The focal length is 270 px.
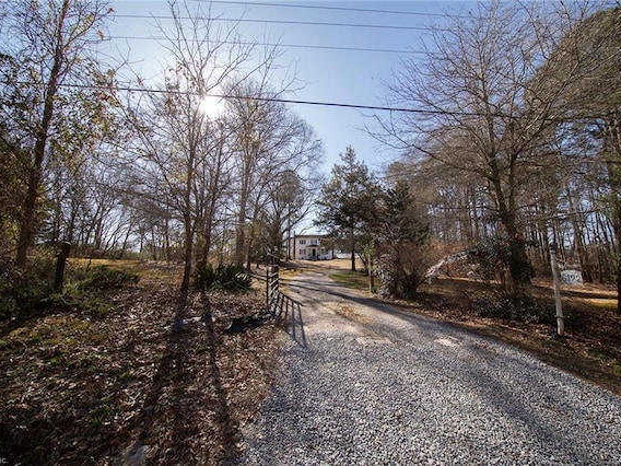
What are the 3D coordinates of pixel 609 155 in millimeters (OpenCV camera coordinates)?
(6632, -1706, 5797)

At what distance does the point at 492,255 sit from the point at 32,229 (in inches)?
358

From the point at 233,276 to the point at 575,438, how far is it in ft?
28.2

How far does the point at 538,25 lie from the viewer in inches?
210

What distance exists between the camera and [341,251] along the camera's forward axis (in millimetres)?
27001

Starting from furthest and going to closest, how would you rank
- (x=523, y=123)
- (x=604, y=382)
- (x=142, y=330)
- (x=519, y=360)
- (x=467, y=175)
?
(x=467, y=175) → (x=523, y=123) → (x=142, y=330) → (x=519, y=360) → (x=604, y=382)

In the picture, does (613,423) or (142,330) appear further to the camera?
(142,330)

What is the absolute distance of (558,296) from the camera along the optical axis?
4442mm

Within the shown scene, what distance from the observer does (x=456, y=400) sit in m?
2.74

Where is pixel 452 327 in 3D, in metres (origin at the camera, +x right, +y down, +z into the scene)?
(2.86, 1.90, 5.37)

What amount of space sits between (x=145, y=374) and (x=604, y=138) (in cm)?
1046

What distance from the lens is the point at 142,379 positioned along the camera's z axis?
3.21 m

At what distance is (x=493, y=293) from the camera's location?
6.22 metres

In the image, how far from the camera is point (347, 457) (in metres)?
2.03

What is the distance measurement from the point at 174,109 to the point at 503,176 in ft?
28.4

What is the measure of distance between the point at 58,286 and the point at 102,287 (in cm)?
191

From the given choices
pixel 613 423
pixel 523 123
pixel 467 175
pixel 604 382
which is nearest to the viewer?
pixel 613 423

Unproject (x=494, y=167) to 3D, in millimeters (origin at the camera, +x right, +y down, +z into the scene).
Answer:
(4395, -1547, 6323)

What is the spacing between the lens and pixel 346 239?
72.0 ft

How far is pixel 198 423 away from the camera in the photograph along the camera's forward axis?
8.00 ft

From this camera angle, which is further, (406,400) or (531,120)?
(531,120)

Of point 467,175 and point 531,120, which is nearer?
point 531,120

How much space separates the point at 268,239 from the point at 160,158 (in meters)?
16.1
